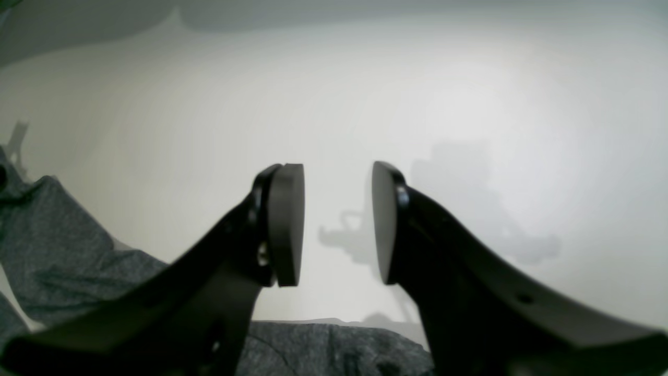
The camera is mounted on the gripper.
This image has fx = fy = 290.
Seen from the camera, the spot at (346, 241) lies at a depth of 0.23 metres.
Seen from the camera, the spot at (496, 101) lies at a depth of 0.24 metres.
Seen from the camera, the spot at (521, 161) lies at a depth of 0.22 metres.
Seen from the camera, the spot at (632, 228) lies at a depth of 0.20 metres.
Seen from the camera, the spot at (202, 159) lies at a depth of 0.28 metres.
